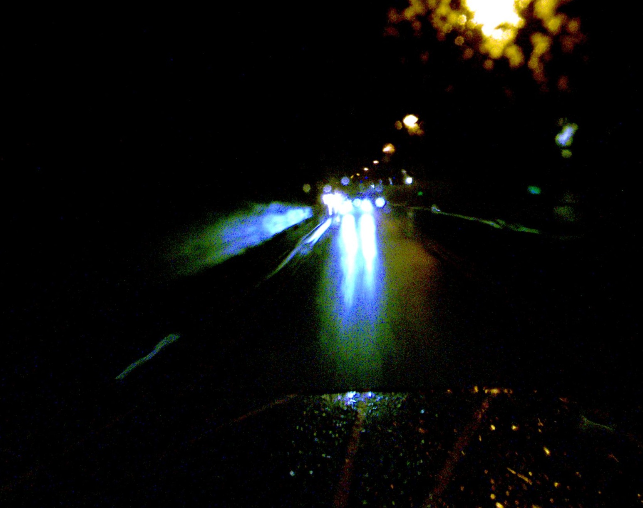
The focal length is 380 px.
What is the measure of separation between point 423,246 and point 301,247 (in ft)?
12.1

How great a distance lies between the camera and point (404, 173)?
46.9 m

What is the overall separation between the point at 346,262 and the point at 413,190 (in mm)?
35896

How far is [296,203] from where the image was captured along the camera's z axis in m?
18.8

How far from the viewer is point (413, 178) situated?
42.6 m

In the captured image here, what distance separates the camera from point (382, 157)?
35.8 meters

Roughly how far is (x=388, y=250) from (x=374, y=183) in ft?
217

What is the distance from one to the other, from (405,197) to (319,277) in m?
42.7

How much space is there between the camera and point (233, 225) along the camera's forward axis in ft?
31.4

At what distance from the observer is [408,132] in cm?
2038

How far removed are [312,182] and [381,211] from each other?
8151 mm

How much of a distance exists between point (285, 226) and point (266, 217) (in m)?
2.57

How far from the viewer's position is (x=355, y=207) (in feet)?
94.4

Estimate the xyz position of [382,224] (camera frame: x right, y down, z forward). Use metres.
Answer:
(3.14, -1.48, 19.55)

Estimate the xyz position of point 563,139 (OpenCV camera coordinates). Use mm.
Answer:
(8055, -3732, 11433)

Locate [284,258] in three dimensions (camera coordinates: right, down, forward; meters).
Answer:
(-0.90, 0.11, 9.67)

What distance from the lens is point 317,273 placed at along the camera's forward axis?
8288mm

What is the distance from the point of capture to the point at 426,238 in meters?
12.9
